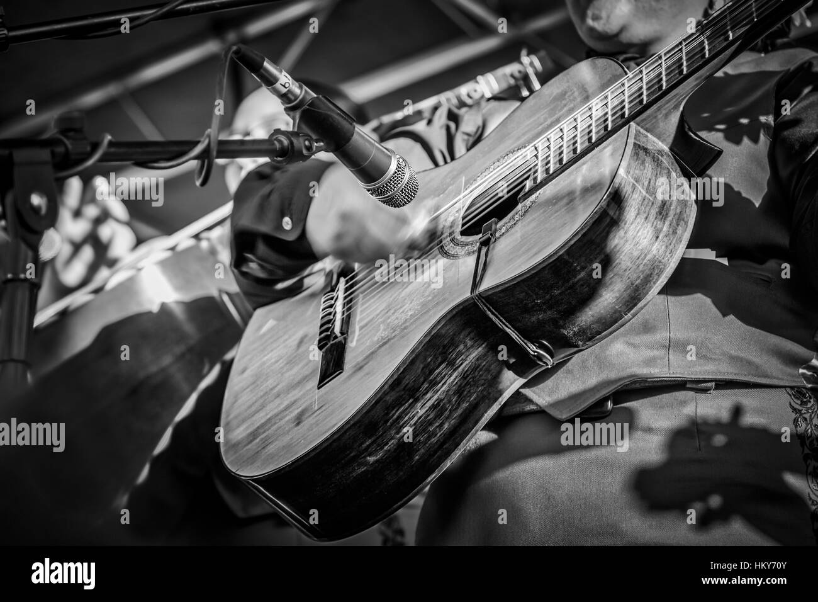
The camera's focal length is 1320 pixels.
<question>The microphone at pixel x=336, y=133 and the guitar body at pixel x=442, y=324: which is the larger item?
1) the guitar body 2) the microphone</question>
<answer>1) the guitar body</answer>
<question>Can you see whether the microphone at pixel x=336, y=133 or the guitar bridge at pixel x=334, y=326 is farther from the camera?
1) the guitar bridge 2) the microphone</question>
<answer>1) the guitar bridge</answer>
